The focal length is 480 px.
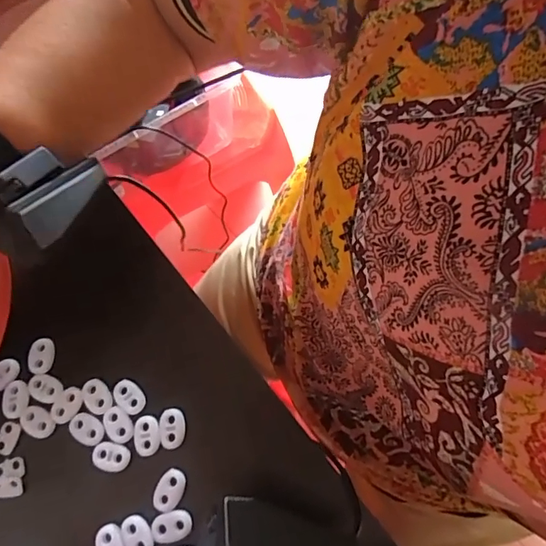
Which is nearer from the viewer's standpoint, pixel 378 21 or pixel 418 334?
pixel 378 21

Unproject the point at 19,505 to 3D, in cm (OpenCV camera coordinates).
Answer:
(-15.1, 13.8, 29.0)

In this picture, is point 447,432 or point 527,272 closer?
point 527,272

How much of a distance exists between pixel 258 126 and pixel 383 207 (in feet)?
1.724

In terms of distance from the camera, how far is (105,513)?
28.3 cm

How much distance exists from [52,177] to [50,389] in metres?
0.139

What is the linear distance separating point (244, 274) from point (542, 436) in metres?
0.382

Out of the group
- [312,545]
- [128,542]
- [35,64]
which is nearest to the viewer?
[312,545]

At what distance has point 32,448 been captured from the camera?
0.978ft

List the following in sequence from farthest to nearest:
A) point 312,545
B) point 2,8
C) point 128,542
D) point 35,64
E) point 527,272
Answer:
point 2,8, point 128,542, point 35,64, point 312,545, point 527,272

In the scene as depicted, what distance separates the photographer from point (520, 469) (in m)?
0.218

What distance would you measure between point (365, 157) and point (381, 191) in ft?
0.063

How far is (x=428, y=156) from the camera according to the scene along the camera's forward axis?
7.91 inches

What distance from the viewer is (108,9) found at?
0.266 metres

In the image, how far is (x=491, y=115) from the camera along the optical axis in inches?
6.98

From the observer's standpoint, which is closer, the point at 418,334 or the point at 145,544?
the point at 418,334

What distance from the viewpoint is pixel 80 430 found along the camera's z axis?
298 mm

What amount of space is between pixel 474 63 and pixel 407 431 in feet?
0.728

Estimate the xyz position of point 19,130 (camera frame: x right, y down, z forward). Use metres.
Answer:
(-0.133, -0.075, 0.245)

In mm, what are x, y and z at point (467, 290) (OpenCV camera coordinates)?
(86, 7, 212)

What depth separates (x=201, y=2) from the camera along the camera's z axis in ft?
0.832

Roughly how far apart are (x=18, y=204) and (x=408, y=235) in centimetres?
19.1

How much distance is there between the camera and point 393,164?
223mm
